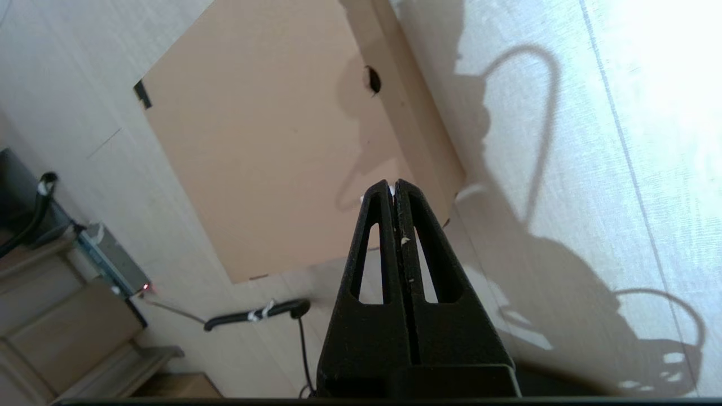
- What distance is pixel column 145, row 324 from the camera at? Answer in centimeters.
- Roughly 112.7 centimeters
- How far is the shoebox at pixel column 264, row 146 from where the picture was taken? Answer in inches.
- Roughly 16.0 inches
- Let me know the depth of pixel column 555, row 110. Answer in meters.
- Roughly 0.392 meters
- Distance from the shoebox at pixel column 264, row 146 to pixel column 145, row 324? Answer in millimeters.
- Roughly 1027 millimeters
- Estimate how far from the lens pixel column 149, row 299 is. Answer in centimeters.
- Roughly 102.7 centimeters
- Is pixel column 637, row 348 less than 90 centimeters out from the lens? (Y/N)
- Y
